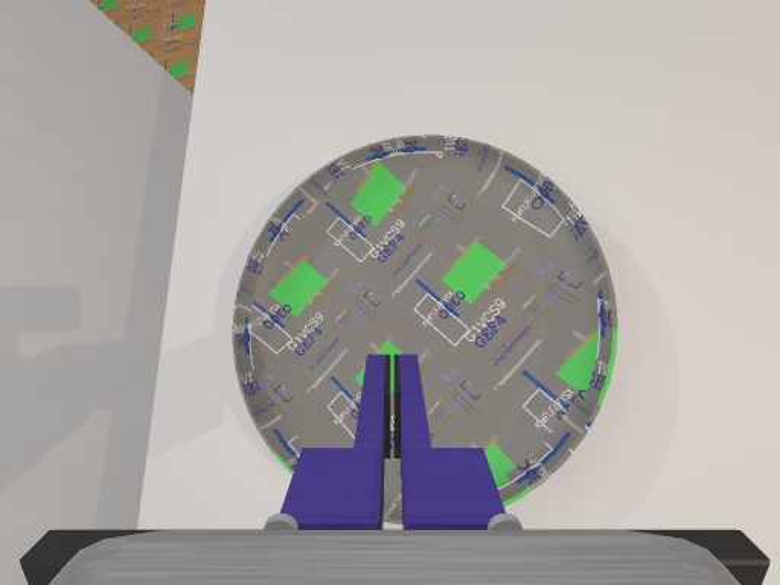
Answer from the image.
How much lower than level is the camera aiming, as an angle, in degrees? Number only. 71
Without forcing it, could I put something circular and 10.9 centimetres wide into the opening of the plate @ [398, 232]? yes
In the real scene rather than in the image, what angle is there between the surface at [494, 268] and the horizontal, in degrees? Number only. 0
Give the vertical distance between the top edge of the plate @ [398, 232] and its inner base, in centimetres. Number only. 2.7
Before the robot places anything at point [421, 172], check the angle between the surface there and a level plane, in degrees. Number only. 29
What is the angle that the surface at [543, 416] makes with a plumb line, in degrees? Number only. 62
